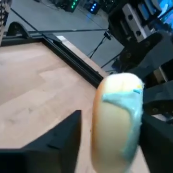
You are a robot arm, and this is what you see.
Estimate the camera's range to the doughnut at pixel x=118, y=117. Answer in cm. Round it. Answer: Maybe 8 centimeters.
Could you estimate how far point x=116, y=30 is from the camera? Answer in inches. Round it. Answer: It's 8 inches away.
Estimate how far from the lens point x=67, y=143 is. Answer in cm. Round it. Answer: Approximately 7 centimeters.
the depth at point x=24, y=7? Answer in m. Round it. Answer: Roughly 3.01 meters from the viewpoint.
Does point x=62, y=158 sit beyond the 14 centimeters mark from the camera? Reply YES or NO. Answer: NO
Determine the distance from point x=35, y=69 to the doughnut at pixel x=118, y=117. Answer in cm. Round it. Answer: I'd say 41 centimeters.
